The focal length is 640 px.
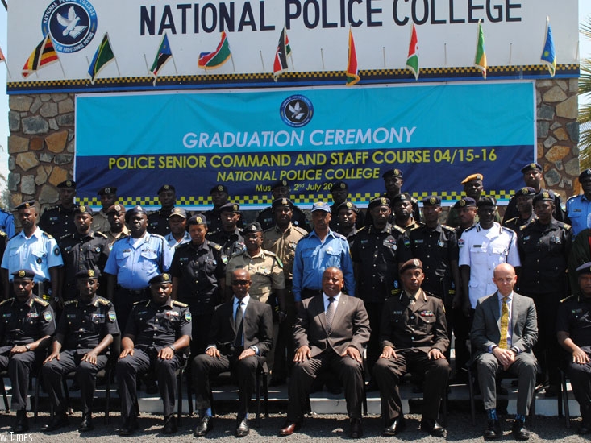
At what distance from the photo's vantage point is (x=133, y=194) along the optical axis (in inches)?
326

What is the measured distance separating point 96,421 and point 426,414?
2.92 m

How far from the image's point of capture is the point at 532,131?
771 cm

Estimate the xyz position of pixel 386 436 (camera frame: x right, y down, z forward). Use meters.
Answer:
(0.73, 1.73, 5.09)

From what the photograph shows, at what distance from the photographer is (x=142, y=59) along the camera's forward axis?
829 cm

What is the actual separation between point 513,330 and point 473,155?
9.74 feet

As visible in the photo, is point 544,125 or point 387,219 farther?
point 544,125

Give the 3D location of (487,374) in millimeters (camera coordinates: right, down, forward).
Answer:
(1548, 1239, 5120)

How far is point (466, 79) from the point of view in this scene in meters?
7.80

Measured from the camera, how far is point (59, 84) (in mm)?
8441

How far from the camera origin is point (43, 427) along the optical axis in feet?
18.4

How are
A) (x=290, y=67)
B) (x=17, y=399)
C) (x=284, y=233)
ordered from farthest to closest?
(x=290, y=67), (x=284, y=233), (x=17, y=399)

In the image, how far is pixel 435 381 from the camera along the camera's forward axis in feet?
16.9

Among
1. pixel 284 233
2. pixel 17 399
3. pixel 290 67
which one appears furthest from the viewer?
pixel 290 67

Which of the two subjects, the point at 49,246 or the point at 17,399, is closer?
the point at 17,399

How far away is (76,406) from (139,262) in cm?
151

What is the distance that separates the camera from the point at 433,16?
7872mm

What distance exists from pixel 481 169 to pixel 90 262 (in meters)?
4.66

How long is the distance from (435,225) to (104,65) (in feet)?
15.7

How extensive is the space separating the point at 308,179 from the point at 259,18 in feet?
7.10

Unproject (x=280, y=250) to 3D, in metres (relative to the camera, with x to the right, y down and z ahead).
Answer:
(-0.15, 0.30, 6.55)

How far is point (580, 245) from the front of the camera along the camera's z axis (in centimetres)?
571

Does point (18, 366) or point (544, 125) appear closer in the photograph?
point (18, 366)
